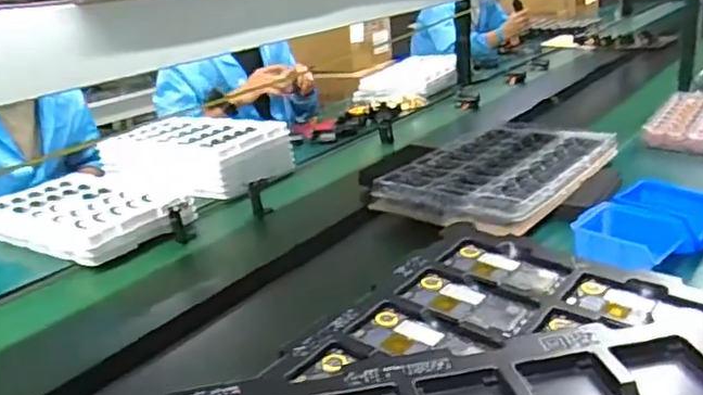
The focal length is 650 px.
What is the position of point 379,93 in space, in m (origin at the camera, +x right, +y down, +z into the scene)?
(0.094, -0.354, 2.223)

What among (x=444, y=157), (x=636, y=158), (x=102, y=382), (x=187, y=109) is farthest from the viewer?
(x=187, y=109)

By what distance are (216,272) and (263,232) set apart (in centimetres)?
12.9

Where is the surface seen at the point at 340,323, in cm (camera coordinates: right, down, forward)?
(-1.1, 12.1, 62.4)

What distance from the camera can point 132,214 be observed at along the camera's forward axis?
1.234 m

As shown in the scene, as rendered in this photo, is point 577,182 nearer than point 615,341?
No

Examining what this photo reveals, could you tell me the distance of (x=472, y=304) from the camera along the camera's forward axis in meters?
0.658

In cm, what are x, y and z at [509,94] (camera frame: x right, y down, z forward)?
(53.4, -34.7, 220.9)

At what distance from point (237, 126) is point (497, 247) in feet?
3.236

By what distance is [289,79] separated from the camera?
6.378ft

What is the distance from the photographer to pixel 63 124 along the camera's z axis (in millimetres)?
1728

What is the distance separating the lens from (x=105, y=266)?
1.177m

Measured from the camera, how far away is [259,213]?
1365 mm

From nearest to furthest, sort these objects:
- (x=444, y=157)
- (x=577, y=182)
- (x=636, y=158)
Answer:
(x=577, y=182) → (x=444, y=157) → (x=636, y=158)

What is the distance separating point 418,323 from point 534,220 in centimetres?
50.6

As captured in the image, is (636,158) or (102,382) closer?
(102,382)

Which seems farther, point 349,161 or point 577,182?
point 349,161

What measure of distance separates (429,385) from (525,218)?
60.6 cm

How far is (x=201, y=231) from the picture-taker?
131.9cm

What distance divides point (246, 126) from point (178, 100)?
483 mm

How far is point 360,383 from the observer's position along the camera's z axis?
50.8 centimetres

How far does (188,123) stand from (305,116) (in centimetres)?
54.2

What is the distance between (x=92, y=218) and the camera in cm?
123.1
